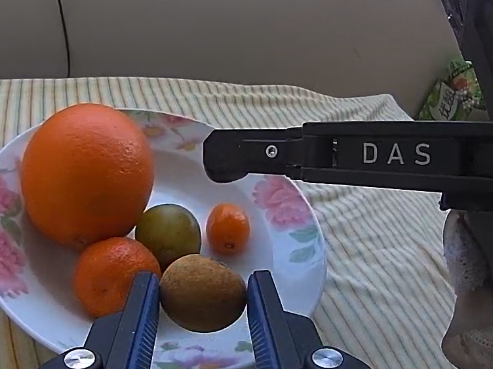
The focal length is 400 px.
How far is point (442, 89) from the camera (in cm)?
75.7
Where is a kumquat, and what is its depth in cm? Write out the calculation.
Position in the image: (228, 229)
Opposite edges: (228, 203), (228, 256)
Span in pixels = 256 − 203 = 53 px
True span ≈ 2.8 cm
Depth = focal length × true span ÷ span in pixels = 400 × 2.8 ÷ 53 = 21.1 cm
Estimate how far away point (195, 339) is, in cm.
15.8
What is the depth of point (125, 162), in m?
0.173
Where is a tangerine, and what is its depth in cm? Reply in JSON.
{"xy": [113, 275], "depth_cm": 15.2}
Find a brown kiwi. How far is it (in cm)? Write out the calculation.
Position in the image: (203, 292)
Opposite edges: (203, 256), (203, 332)
Span in pixels = 332 − 256 = 76 px
True span ≈ 2.4 cm
Depth = focal length × true span ÷ span in pixels = 400 × 2.4 ÷ 76 = 12.6 cm
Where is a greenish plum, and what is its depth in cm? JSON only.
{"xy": [167, 227], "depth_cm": 18.5}
